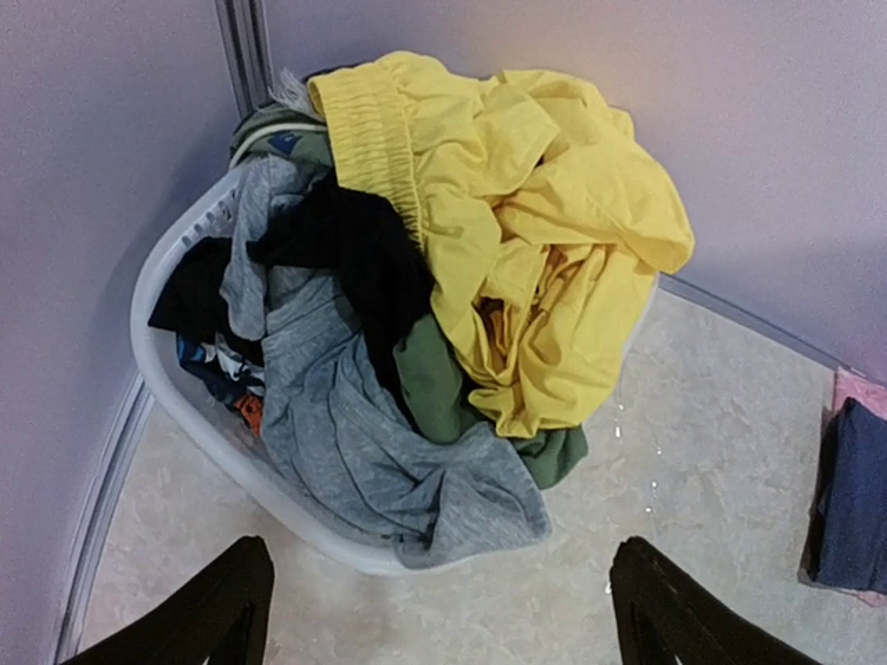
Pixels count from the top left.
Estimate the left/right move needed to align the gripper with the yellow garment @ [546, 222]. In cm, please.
right by 6.1 cm
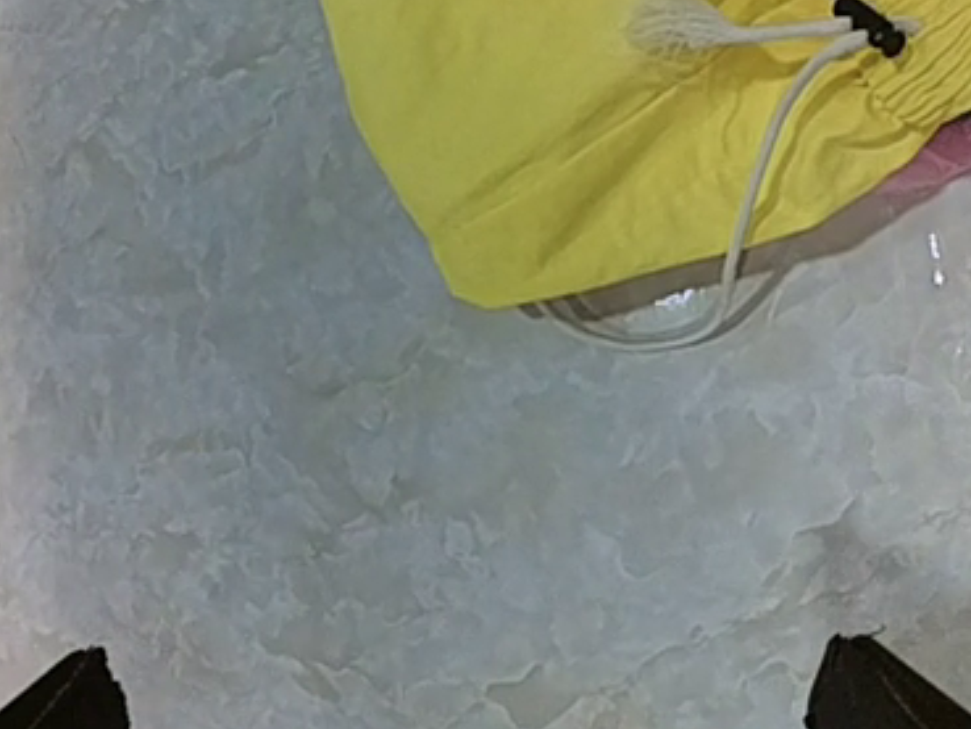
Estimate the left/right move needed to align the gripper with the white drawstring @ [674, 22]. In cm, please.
right by 6.3 cm
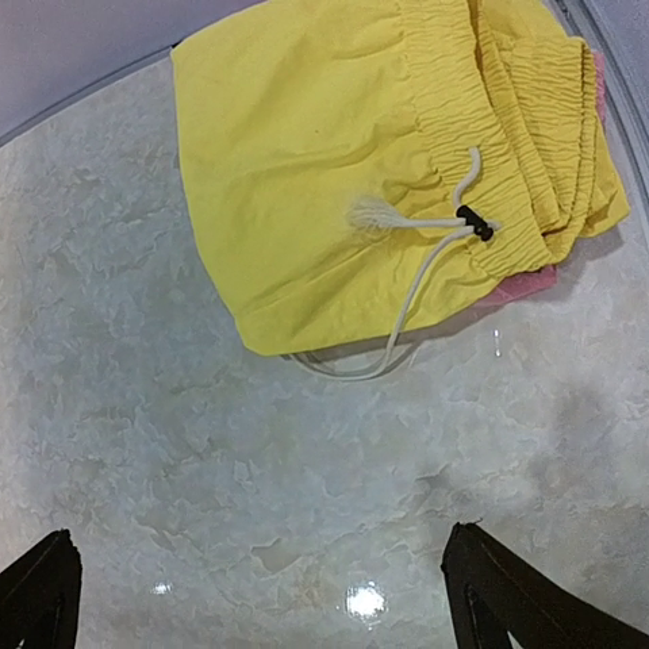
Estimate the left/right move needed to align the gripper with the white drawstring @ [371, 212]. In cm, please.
right by 6.3 cm
